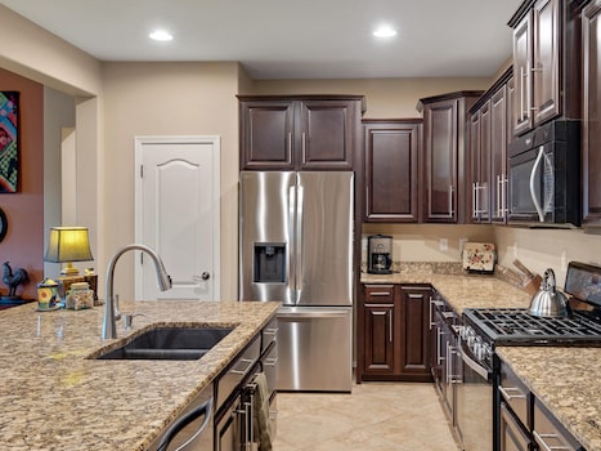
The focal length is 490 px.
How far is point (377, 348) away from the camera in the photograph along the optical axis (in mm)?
4197

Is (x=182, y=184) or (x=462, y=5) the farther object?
(x=182, y=184)

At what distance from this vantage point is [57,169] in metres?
5.72

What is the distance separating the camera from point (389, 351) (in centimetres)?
418

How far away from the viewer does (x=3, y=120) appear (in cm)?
583

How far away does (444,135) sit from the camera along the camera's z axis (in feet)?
13.8

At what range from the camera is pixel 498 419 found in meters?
1.98

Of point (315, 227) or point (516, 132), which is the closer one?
point (516, 132)

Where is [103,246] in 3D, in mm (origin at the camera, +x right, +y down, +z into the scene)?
(-1750, 189, 4551)

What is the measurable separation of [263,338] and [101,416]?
138cm

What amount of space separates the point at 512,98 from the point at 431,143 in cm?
155

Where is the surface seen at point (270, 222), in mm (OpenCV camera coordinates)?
(-237, -27, 4067)

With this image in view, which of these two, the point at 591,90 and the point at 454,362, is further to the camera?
the point at 454,362

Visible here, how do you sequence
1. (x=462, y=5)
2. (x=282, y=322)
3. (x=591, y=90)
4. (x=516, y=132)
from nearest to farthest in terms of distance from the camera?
1. (x=591, y=90)
2. (x=516, y=132)
3. (x=462, y=5)
4. (x=282, y=322)

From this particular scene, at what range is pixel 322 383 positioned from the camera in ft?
13.2

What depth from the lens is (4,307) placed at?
5.63m

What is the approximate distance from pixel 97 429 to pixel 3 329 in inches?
54.8

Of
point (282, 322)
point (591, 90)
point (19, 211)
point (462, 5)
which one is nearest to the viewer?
point (591, 90)

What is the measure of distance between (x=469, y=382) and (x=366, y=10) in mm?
2353

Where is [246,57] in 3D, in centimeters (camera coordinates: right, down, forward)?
(-45, -143, 421)

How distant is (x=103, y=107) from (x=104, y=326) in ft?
9.71

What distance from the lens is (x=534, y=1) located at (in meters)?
2.21

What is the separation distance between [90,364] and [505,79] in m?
2.64
